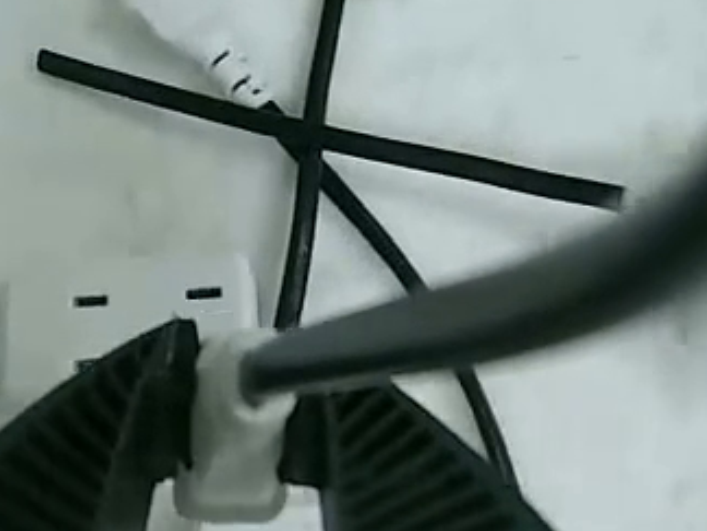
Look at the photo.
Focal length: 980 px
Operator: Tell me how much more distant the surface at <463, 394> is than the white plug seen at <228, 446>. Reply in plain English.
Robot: Relative to the camera, the surface at <463, 394> is deeper than the white plug seen at <228, 446> by 78 mm.
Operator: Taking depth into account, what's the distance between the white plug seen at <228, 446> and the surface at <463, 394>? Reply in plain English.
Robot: Between the white plug seen at <228, 446> and the surface at <463, 394>, the distance is 87 mm.
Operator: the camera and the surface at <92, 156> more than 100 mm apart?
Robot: yes
